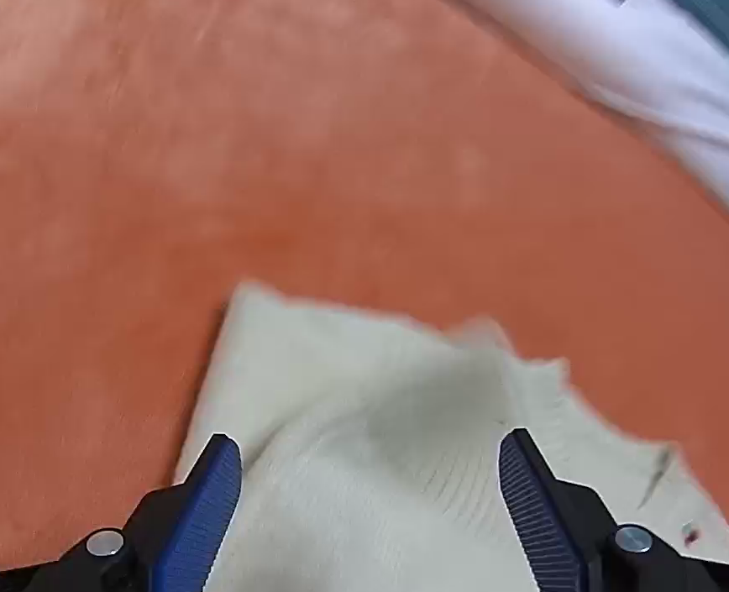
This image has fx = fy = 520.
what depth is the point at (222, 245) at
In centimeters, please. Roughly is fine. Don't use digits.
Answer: twenty-eight centimetres
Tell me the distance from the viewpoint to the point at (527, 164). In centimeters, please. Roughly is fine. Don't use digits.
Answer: fifty-three centimetres
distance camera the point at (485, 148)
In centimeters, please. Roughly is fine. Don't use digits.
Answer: forty-nine centimetres
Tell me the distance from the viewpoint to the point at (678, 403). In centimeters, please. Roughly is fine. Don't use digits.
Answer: forty-three centimetres
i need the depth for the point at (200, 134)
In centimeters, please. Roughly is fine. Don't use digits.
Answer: thirty-one centimetres
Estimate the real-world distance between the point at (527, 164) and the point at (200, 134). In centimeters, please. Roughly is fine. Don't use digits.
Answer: thirty-five centimetres
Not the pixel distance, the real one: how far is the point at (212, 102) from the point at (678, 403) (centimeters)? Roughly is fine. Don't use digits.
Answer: forty-nine centimetres
